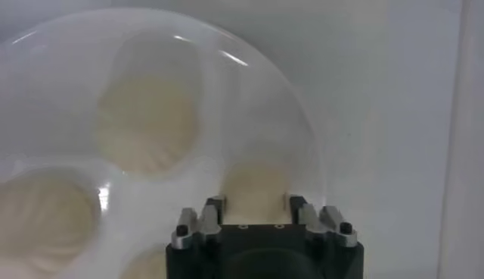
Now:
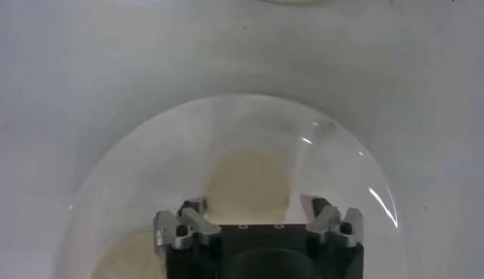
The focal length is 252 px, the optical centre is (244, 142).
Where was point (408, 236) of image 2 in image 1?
[328, 159]
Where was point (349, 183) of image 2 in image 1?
[258, 105]
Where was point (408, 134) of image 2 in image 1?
[320, 54]
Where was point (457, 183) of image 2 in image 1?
[372, 103]
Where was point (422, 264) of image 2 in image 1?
[343, 187]
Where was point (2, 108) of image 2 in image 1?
out of view
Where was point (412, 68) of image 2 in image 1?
out of view
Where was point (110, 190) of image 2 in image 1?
out of view
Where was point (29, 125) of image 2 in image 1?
out of view
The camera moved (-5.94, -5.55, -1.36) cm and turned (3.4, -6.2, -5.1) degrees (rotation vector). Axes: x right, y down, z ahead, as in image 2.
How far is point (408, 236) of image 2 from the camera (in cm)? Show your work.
Match in image 1: (328, 159)
Lens distortion: small
With the camera's turn undone = (328, 159) rotated by (-3.4, 6.2, 5.1) degrees = (358, 184)
Disparity in y = 184 - 236 = -52 px
Pixels from centre = 184 - 142 = 42 px
Depth = (focal length * move down - pixels from centre * move ahead) / disparity = (252 * (-5.55) - 42 * (-1.36)) / (-52) = (-1398.6 - (-57.12)) / (-52) = -1341.48 / (-52) = 25.8 cm
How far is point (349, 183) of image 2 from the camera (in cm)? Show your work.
Match in image 1: (258, 105)
Lens distortion: small
With the camera's turn undone = (258, 105) rotated by (-3.4, 6.2, 5.1) degrees = (288, 122)
Disparity in x = 288 - 349 = -61 px
Pixels from centre = 288 - 244 = 44 px
Depth = (focal length * move right - pixels from centre * move ahead) / disparity = (252 * (-5.94) - 44 * (-1.36)) / (-61) = (-1496.88 - (-59.84)) / (-61) = -1437.04 / (-61) = 23.6 cm
